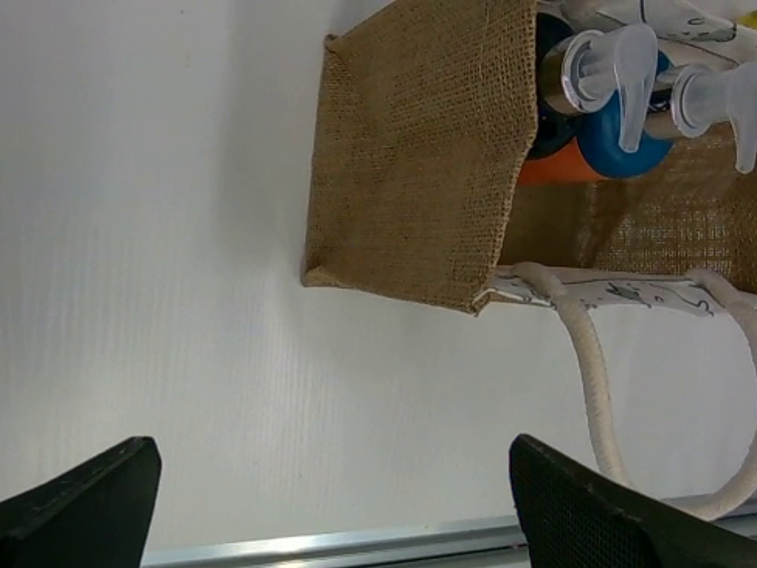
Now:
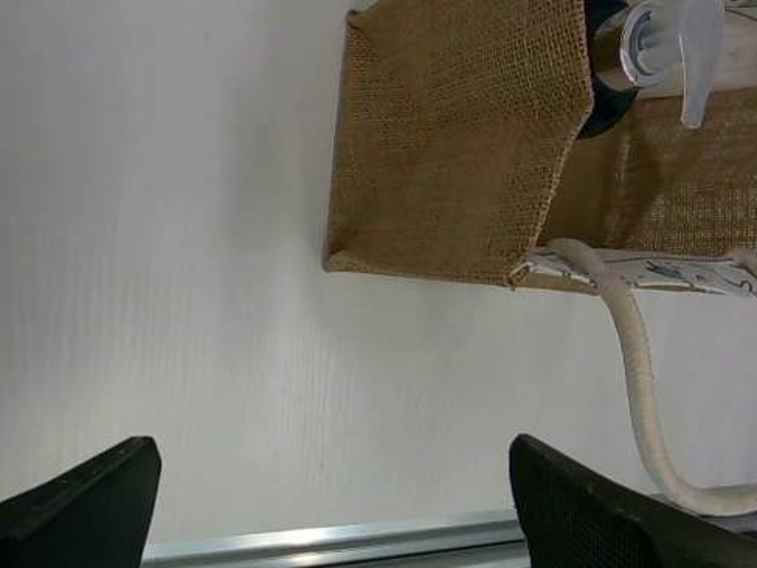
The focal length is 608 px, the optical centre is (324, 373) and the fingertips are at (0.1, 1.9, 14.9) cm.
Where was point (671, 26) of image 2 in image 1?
[608, 55]
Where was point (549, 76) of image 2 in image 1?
[499, 100]
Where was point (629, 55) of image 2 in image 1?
[570, 81]
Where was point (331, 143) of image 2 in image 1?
[309, 163]
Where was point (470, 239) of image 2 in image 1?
[436, 262]
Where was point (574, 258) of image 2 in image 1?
[536, 281]
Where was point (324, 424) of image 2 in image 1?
[303, 435]
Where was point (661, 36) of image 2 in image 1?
[601, 64]
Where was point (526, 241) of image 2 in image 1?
[486, 268]
